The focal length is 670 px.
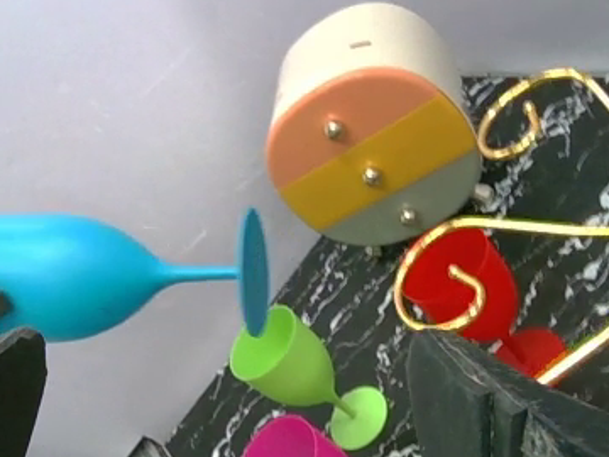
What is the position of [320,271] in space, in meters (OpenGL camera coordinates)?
(0.022, -0.062, -0.948)

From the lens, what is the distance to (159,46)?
0.857m

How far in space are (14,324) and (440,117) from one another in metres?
0.492

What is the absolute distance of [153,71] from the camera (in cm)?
85.9

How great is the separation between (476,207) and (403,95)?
0.191 m

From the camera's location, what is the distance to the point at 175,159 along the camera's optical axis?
0.898 meters

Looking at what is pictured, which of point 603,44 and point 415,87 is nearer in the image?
point 415,87

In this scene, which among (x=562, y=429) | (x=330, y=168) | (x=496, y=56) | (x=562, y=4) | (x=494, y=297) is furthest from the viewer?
(x=496, y=56)

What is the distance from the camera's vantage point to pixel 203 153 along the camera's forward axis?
91.8 centimetres

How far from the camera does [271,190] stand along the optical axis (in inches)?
38.67

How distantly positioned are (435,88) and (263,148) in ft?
1.084

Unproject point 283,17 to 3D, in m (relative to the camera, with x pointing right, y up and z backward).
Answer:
(-0.031, 0.292, -0.939)

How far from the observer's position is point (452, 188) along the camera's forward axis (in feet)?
2.535

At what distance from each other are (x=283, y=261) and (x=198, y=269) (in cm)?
63.2

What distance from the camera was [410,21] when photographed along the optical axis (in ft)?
2.601

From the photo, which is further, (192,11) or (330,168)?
(192,11)

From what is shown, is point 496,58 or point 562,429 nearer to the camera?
point 562,429

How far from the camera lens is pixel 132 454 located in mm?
954

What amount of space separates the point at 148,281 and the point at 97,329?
4.2 centimetres

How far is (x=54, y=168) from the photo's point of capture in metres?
0.820

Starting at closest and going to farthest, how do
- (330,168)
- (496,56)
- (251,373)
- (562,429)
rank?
(562,429) < (251,373) < (330,168) < (496,56)

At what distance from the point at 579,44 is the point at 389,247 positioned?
34.3 cm

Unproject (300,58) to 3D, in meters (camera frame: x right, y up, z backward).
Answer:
(-0.006, 0.199, -0.794)
